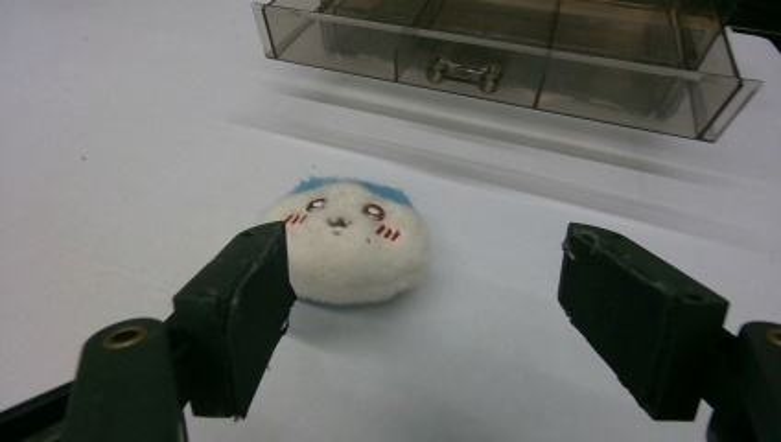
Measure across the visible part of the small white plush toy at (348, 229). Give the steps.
Physical size ≈ 4.6 cm
Edge pixels: (348, 179), (348, 302)
Size in the image = 302 - 179 = 123 px
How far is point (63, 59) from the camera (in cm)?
28.7
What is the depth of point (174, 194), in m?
0.195
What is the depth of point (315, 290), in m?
0.134
